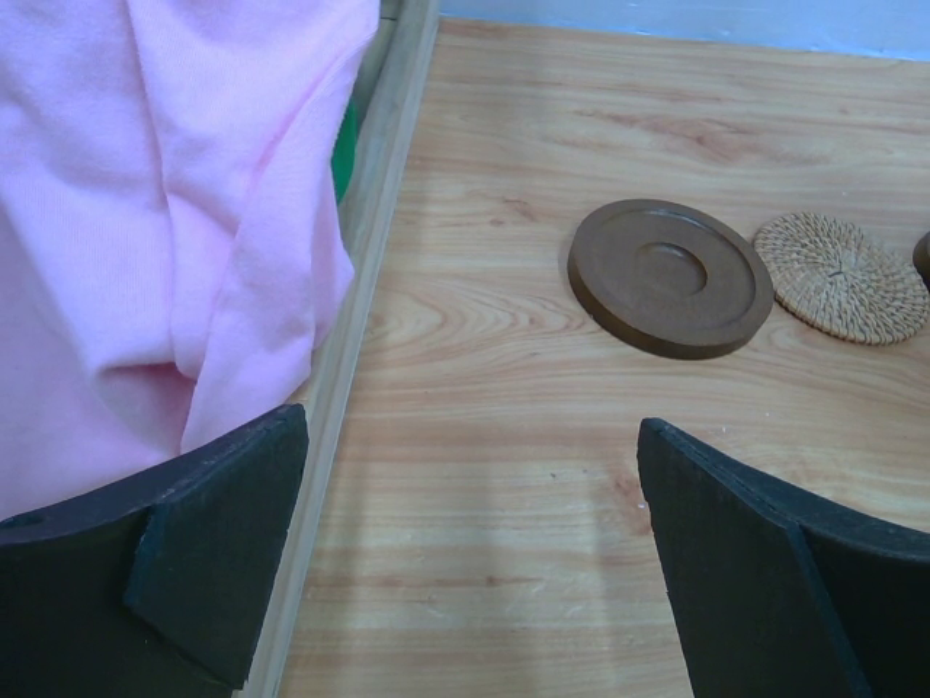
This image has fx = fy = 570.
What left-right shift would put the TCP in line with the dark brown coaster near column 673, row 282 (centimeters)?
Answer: 10.4 cm to the right, more or less.
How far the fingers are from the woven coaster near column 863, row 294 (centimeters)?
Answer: My estimate: 27.8 cm.
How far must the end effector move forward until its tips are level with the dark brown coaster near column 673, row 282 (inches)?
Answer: Something like 5.7 in.
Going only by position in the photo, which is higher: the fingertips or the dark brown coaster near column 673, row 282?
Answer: The dark brown coaster near column 673, row 282 is higher in the photo.
